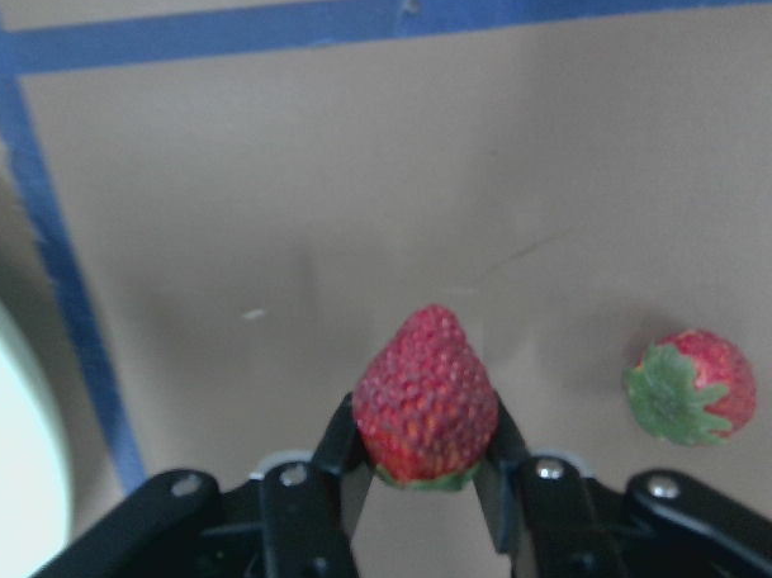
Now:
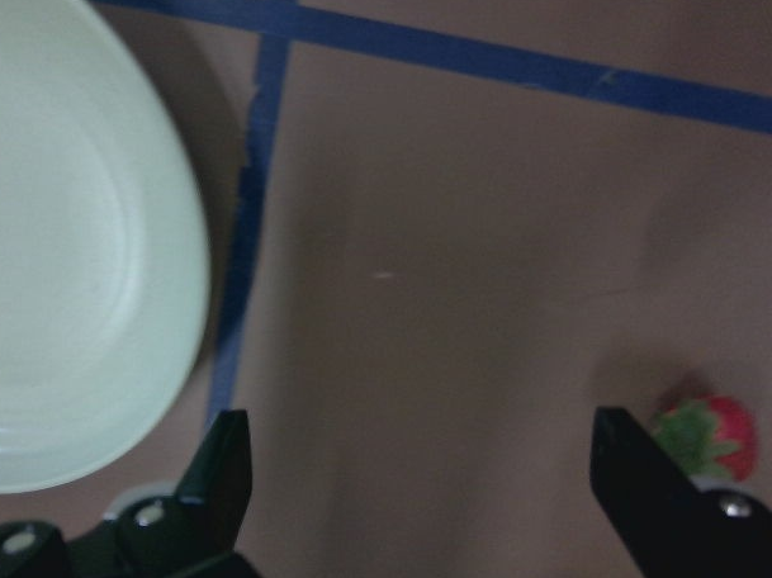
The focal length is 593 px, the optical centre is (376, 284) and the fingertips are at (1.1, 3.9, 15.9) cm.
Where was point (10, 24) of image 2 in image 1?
out of view
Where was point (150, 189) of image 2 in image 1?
out of view
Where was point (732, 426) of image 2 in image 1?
[711, 367]
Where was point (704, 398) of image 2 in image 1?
[669, 342]
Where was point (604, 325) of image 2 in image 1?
[528, 291]
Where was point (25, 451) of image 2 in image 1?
out of view
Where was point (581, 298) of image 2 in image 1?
[489, 270]
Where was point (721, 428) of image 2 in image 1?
[699, 373]
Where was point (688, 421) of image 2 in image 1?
[660, 373]
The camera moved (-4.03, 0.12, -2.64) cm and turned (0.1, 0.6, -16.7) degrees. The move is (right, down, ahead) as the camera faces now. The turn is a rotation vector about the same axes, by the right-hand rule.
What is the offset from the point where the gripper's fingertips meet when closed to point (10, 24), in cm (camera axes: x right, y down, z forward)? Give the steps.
Same point in image 1: out of view, so can't triangulate
Depth by eye ≈ 17.8 cm
Right of the camera = (x − centre x) × depth ÷ focal length = (10 − 376) × 17.8 ÷ 593 = -11.0 cm
Down from the camera = (y − centre y) × depth ÷ focal length = (24 − 284) × 17.8 ÷ 593 = -7.8 cm
Offset = (right, down, depth) − fingertips = (-11.0, -7.8, 17.8) − (1.1, 3.9, 15.9) = (-12.1, -11.7, 1.9) cm
Between the fingers? no
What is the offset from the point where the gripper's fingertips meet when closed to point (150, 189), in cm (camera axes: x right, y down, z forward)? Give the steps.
Same point in image 1: out of view, so can't triangulate
Depth by eye ≈ 19.3 cm
Right of the camera = (x − centre x) × depth ÷ focal length = (150 − 376) × 19.3 ÷ 593 = -7.4 cm
Down from the camera = (y − centre y) × depth ÷ focal length = (189 − 284) × 19.3 ÷ 593 = -3.1 cm
Offset = (right, down, depth) − fingertips = (-7.4, -3.1, 19.3) − (1.1, 3.9, 15.9) = (-8.5, -7.0, 3.4) cm
Between the fingers? no
